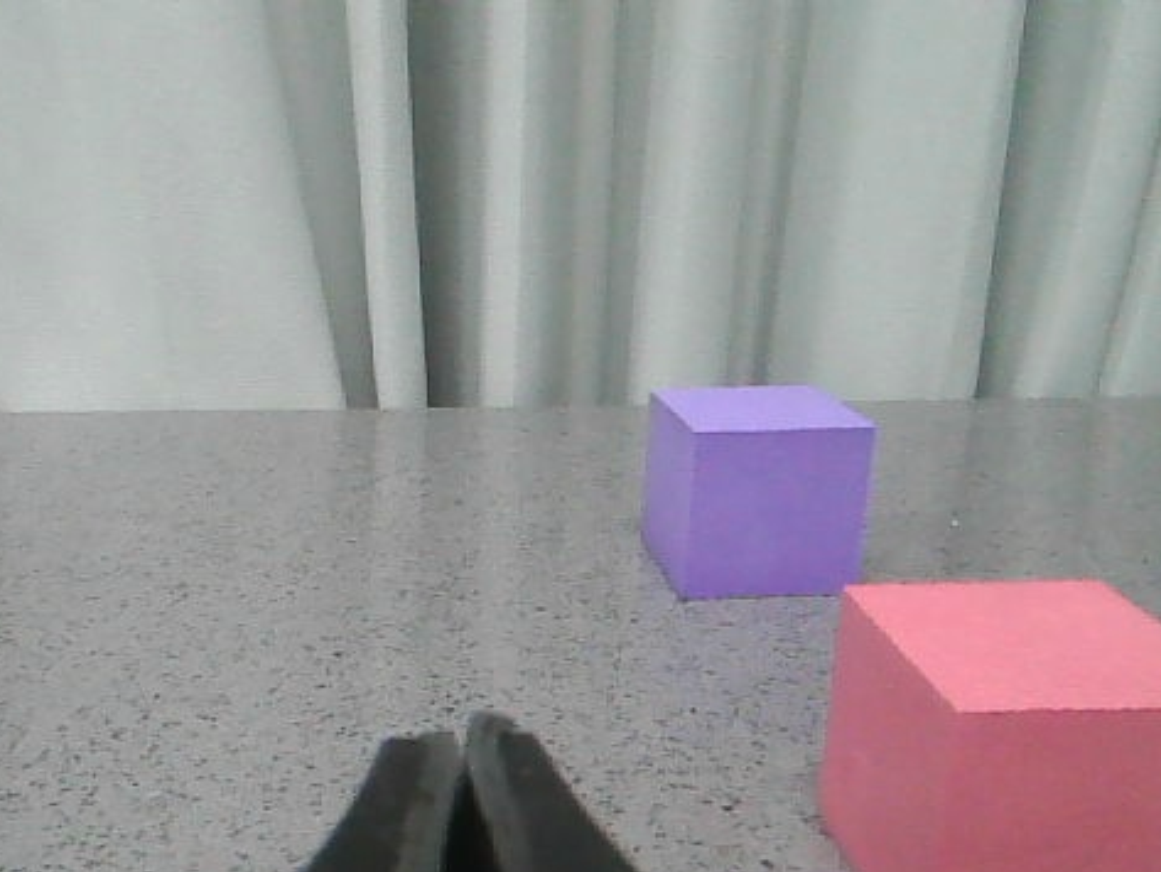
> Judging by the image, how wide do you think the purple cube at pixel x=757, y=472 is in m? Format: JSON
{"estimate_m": 0.080}
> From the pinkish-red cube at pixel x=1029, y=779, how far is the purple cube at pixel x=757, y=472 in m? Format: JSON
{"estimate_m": 0.184}
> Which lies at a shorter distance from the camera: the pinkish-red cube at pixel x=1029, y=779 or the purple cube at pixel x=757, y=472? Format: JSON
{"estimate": "pinkish-red cube"}
